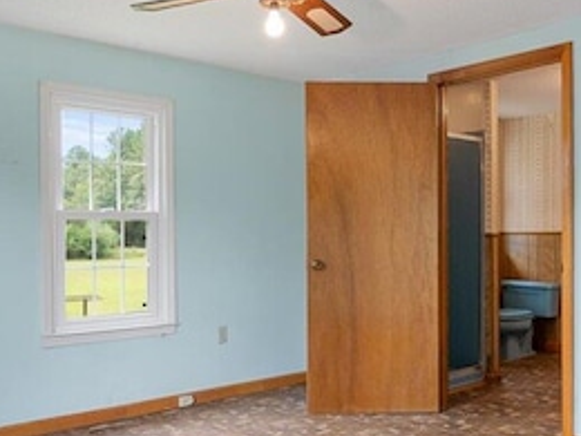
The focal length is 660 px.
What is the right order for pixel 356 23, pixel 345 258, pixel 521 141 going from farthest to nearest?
pixel 521 141
pixel 345 258
pixel 356 23

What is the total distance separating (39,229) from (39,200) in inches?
6.8

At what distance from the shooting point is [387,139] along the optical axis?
4415 millimetres

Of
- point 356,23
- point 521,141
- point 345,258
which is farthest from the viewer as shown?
point 521,141

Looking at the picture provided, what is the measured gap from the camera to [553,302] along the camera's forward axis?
20.2 feet

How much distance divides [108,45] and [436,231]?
243 centimetres

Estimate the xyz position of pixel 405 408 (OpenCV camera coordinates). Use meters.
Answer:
(0.76, 1.25, 4.32)

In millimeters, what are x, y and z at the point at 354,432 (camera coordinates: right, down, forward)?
(383, 1281, 3912)

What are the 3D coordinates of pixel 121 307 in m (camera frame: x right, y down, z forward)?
(-1.11, 0.59, 4.37)

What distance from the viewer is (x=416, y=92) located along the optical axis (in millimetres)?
4389

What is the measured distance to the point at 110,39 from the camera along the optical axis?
4.11m

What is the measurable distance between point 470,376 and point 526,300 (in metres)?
1.68

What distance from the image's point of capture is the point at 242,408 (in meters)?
4.50

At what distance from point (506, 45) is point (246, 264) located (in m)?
2.34

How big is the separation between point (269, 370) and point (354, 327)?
979 mm

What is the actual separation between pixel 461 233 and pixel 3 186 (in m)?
3.19

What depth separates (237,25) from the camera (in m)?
3.81

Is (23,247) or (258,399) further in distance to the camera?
(258,399)

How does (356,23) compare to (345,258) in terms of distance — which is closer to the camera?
(356,23)

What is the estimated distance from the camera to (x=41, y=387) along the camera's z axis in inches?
155

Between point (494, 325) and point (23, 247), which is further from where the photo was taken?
point (494, 325)

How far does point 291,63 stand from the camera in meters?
4.72

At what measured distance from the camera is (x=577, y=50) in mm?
3605
